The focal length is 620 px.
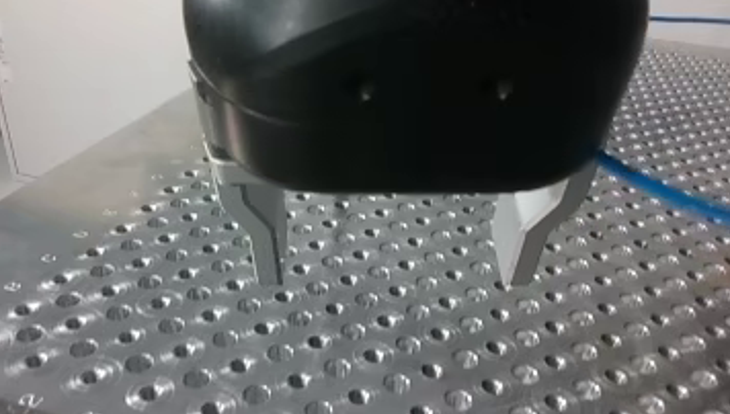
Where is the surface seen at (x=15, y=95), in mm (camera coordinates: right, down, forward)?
(-873, -279, 1555)

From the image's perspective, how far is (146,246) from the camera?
10.04 inches

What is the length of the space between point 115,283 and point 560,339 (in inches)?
6.55

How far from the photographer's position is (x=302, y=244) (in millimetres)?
268

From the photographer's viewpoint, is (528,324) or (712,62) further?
(712,62)

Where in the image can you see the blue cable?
(681, 199)

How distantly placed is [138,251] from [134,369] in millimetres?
70

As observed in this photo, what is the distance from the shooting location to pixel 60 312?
8.41 inches

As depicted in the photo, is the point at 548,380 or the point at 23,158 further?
the point at 23,158

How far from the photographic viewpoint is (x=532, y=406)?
0.20 meters

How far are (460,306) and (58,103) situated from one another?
1.54 meters

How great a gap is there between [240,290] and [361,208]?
0.09 m

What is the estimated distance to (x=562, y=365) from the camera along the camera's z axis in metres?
0.22

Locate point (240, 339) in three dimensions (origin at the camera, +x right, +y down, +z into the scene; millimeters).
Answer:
(-43, 45, 211)

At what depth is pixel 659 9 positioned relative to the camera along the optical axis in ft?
3.58

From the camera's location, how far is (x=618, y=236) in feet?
0.98

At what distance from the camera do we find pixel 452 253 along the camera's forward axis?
0.899ft

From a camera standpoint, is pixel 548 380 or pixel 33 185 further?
pixel 33 185
